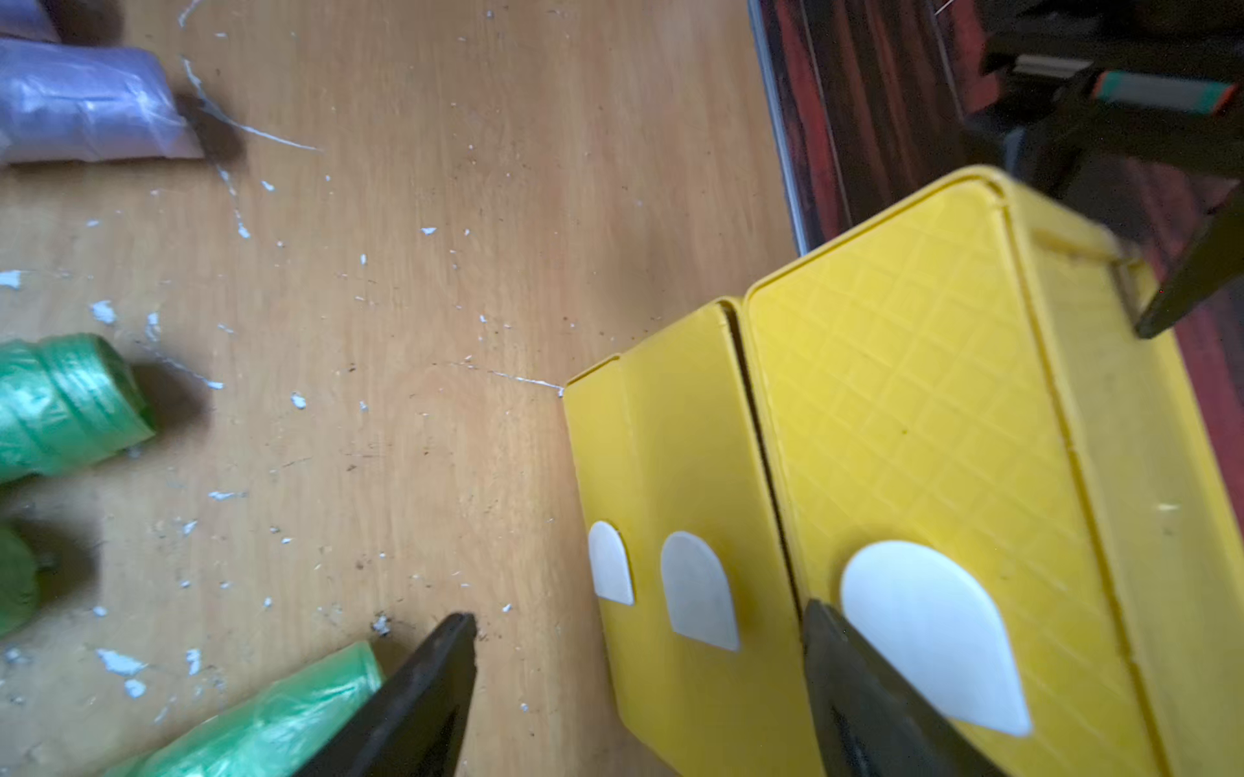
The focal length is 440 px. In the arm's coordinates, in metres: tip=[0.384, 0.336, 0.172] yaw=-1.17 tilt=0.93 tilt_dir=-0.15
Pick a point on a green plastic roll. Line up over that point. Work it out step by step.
Green plastic roll: pixel (261, 740)
Spot straight below the gripper: (451, 568)
Gap right in the image ~ -0.064 m
Gap up in the image ~ -0.046 m
Image right, in the arm's axes = (cos(yaw), sin(yaw)) = (cos(-1.17), sin(-1.17)) = (0.390, -0.921)
Image up, in the arm's axes = (-sin(yaw), cos(yaw)) = (0.921, 0.390)
Move = gap right * image right + gap up * image up = -0.064 * (0.390, -0.921) + (-0.046) * (0.921, 0.390) = (-0.067, 0.041) m
Goal = tip + move = (0.384, 0.336) + (-0.067, 0.041) = (0.317, 0.377) m
Distance to move = sqrt((-0.067)**2 + 0.041**2) = 0.079 m
Lined up before the move (within 0.02 m)? 0.079 >= 0.02, so no
